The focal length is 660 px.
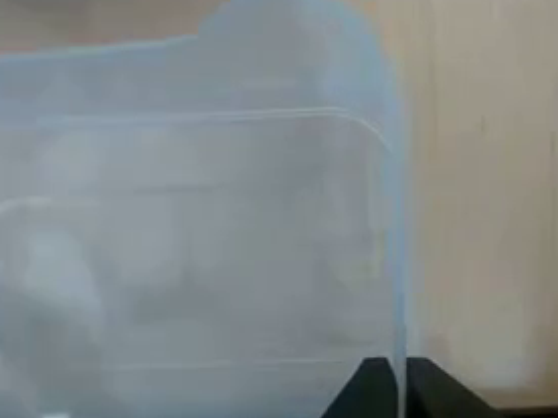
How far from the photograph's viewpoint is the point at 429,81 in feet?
0.89

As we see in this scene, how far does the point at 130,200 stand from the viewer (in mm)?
296

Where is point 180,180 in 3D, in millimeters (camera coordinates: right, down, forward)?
(-42, -12, 291)

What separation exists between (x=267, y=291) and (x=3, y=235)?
123 mm

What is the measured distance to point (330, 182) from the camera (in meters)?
0.28

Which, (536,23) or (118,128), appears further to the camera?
(118,128)

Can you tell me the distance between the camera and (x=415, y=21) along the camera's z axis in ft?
0.88

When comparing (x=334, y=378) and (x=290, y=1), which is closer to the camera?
(x=290, y=1)

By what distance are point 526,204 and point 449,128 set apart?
0.05 metres

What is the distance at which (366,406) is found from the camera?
0.08m

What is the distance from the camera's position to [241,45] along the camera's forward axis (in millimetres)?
279

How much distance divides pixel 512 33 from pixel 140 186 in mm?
168

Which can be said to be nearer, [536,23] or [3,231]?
[536,23]

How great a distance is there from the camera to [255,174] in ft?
0.94

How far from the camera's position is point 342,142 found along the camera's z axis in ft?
0.92

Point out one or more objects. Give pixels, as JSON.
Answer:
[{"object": "clear see-through plastic basket", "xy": [146, 289]}]

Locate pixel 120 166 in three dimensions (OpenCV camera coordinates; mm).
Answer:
(-68, -18, 294)

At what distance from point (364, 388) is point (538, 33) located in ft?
0.71
